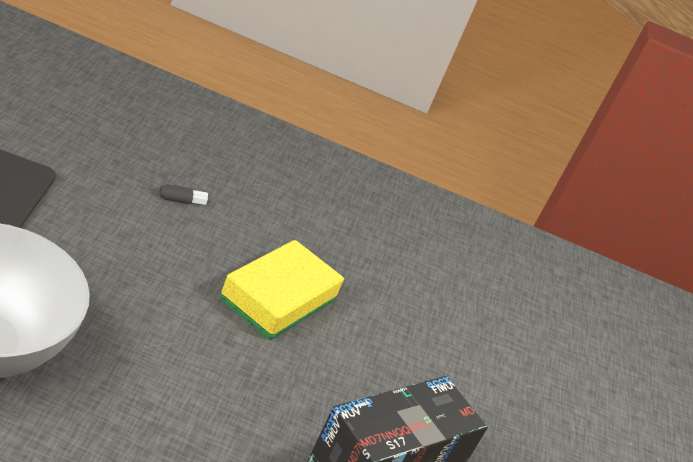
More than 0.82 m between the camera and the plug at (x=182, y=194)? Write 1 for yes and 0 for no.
1
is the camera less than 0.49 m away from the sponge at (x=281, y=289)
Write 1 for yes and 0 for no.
0
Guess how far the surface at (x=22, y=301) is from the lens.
The depth is 0.849 m.
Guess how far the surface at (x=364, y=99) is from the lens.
3.092 m.
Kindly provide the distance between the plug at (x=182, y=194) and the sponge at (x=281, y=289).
I get 0.163 m.
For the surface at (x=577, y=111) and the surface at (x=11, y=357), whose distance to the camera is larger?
It's the surface at (x=577, y=111).
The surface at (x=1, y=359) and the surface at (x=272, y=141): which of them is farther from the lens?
The surface at (x=272, y=141) is farther.
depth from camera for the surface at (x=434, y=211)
Its depth is about 1.183 m.
